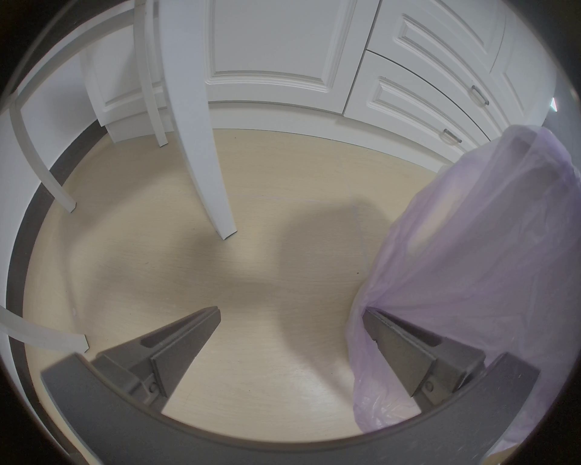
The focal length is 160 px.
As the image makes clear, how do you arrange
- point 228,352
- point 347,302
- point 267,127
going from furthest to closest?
point 267,127 → point 347,302 → point 228,352

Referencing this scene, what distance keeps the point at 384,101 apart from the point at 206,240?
0.517m

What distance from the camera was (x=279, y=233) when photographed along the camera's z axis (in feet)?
0.798

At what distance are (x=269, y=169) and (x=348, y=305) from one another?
0.954 feet

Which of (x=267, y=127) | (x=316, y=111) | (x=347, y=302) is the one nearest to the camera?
(x=347, y=302)

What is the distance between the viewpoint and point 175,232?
21.9 centimetres

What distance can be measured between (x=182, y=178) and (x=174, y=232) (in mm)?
132

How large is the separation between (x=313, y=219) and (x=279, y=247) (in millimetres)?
79

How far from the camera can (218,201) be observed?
16.3cm

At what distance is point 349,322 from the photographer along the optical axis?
18.6 centimetres

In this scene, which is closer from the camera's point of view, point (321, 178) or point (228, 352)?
point (228, 352)

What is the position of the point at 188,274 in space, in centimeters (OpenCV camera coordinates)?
(-14.1, 5.8, 19.2)

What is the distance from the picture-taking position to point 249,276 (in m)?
0.205

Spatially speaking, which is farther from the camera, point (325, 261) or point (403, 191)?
point (403, 191)

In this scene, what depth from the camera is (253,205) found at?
0.866 ft

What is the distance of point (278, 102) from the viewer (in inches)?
12.74

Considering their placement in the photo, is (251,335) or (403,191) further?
(403,191)

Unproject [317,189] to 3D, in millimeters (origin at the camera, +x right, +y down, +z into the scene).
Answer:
(55, -86, 304)

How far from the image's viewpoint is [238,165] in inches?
12.26

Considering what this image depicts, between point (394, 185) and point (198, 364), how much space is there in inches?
21.07

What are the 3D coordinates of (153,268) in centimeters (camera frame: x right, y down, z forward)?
(-20.4, 5.3, 18.5)

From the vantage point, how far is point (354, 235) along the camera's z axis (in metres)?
0.262

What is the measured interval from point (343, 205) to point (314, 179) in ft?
0.270
